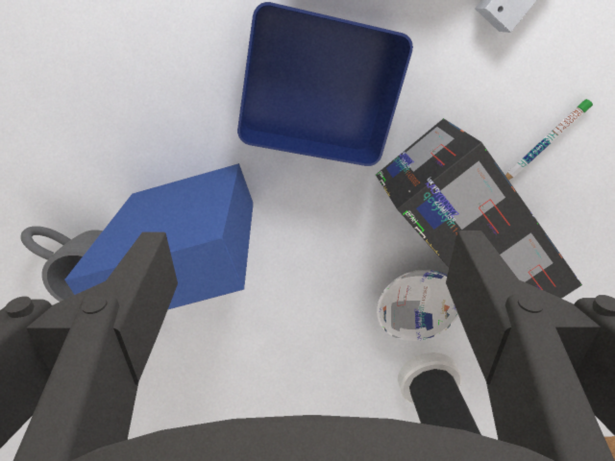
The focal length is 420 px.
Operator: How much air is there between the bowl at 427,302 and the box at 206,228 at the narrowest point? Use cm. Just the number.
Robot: 18.9
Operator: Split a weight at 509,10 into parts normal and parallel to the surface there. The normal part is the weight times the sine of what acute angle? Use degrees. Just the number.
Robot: 90
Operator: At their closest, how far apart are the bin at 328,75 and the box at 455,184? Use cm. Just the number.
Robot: 3.0
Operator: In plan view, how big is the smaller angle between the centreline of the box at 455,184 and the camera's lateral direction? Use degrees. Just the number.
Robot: 48
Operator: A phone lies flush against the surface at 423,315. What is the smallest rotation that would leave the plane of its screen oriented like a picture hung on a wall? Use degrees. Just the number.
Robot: 58
